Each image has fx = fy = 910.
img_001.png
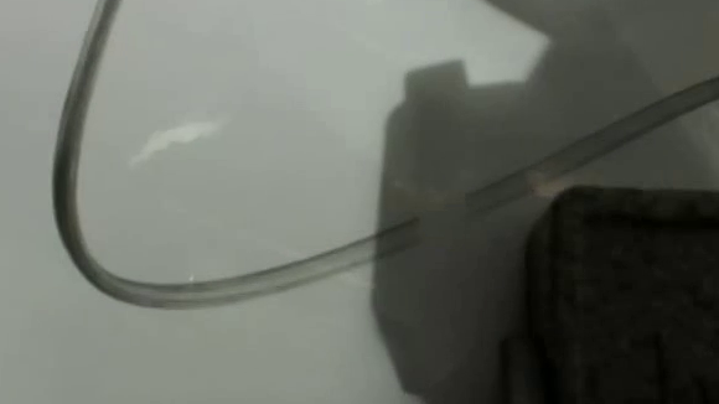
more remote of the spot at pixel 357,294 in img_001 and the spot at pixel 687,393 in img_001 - the spot at pixel 357,294 in img_001
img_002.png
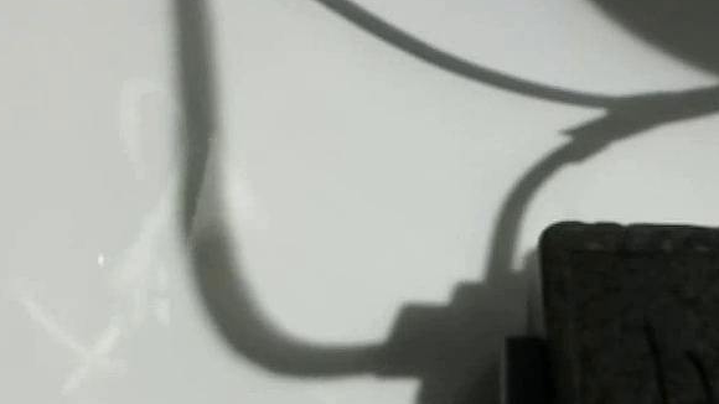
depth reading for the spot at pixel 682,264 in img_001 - 6.4 in
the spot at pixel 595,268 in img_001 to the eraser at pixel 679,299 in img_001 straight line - 0.7 in
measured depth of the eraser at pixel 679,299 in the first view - 6.3 in
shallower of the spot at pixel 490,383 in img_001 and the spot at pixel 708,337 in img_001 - the spot at pixel 708,337 in img_001
